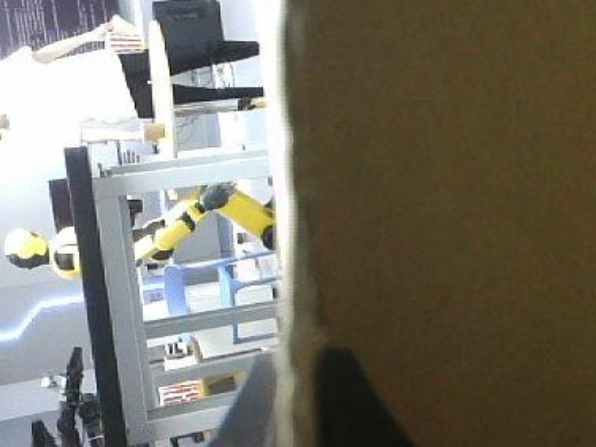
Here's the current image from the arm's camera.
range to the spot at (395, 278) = 6 inches.
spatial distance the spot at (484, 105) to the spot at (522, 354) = 2 inches.
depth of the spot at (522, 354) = 6 inches.
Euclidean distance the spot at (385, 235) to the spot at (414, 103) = 1 inch.
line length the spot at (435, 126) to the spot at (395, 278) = 1 inch.
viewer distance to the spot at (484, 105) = 6 inches.
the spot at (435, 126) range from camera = 6 inches.
